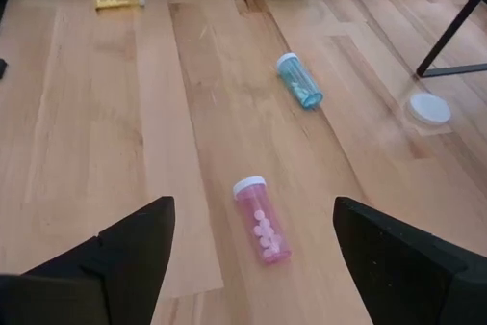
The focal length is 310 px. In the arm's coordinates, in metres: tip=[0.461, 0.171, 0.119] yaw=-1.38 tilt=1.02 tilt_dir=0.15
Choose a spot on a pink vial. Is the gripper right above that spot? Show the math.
Pink vial: pixel (262, 221)
Where the gripper would land: (231, 297)
Offset right in the image ≈ 0.024 m
Offset up in the image ≈ 0.054 m
Image right, in the arm's axes = (cos(yaw), sin(yaw)) = (cos(-1.38), sin(-1.38)) = (0.190, -0.982)
Image up, in the arm's axes = (-sin(yaw), cos(yaw)) = (0.982, 0.190)
Move = offset right * image right + offset up * image up = 0.024 * (0.190, -0.982) + 0.054 * (0.982, 0.190) = (0.058, -0.013) m
New position = tip + move = (0.461, 0.171) + (0.058, -0.013) = (0.519, 0.158) m
Length of the move = sqrt(0.058^2 + (-0.013)^2) = 0.059 m
Lined up (within 0.02 m)? 0.059 >= 0.02, so no
